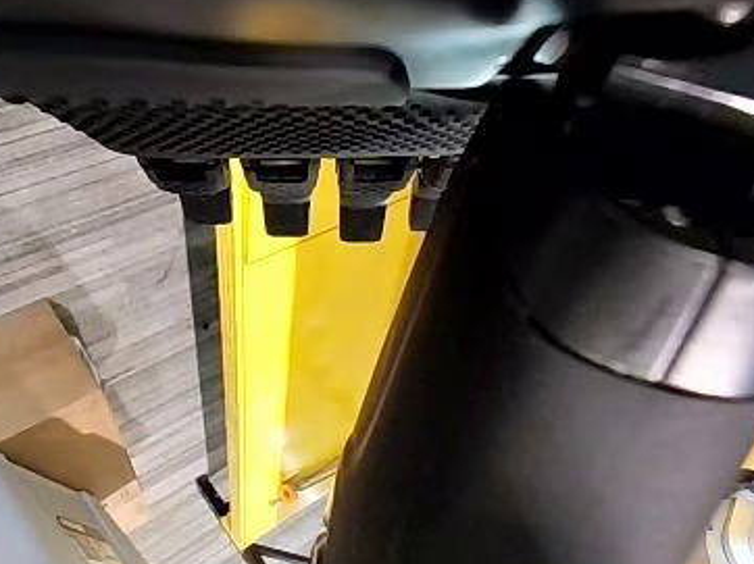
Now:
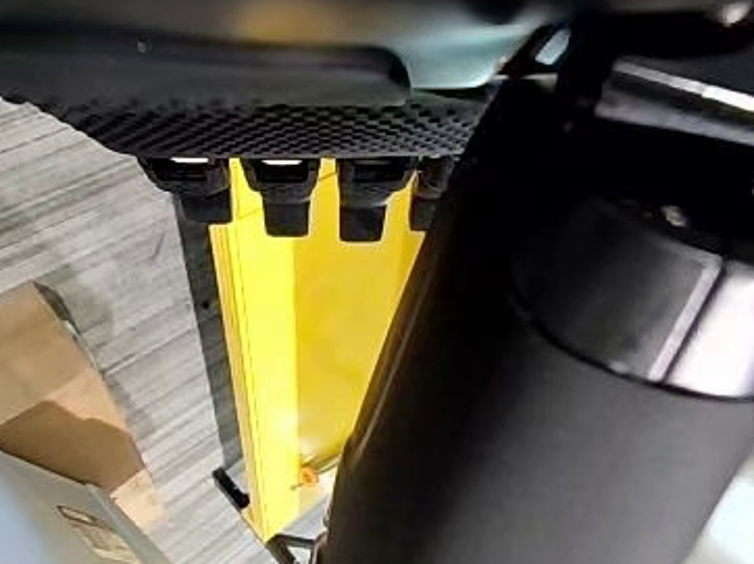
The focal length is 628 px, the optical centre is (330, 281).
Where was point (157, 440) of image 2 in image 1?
[147, 446]
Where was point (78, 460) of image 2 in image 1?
[75, 470]
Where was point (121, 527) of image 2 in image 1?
[110, 534]
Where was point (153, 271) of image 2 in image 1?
[159, 293]
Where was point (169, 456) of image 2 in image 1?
[157, 462]
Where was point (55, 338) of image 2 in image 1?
[66, 356]
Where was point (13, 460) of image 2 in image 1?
[19, 471]
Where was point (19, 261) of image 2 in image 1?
[37, 280]
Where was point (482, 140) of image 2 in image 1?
on the gripper
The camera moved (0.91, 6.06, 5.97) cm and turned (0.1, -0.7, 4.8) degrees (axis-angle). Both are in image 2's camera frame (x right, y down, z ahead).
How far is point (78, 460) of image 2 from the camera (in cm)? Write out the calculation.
In image 1: (75, 470)
Lens distortion: small
Corrected for the turn = (75, 470) rotated by (-0.1, 0.7, -4.8) degrees = (100, 491)
Disparity in y = 491 - 460 = 31 px
Pixels from centre = 491 - 281 = 210 px
Depth = (focal length * move down - pixels from centre * move ahead) / disparity = (628 * 6.06 - 210 * 5.97) / 31 = (3805.68 - 1253.7) / 31 = 2551.98 / 31 = 82.3 cm
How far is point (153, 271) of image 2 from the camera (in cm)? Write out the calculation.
In image 1: (159, 293)
Lens distortion: small
Corrected for the turn = (159, 293) rotated by (-0.1, 0.7, -4.8) degrees = (169, 308)
Disparity in y = 308 - 271 = 37 px
Pixels from centre = 308 - 281 = 27 px
Depth = (focal length * move down - pixels from centre * move ahead) / disparity = (628 * 6.06 - 27 * 5.97) / 37 = (3805.68 - 161.19) / 37 = 3644.49 / 37 = 98.5 cm
